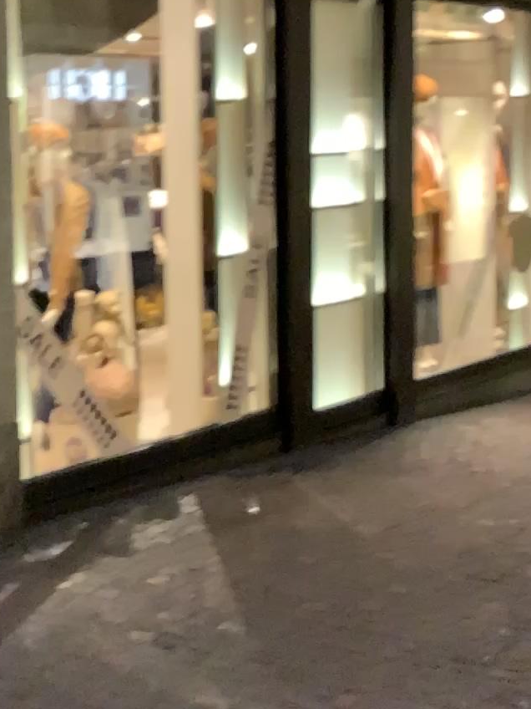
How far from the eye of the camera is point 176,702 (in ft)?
12.2

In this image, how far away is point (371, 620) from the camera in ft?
14.5

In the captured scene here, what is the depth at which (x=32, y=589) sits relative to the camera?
4601 millimetres

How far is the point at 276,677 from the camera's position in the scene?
155 inches
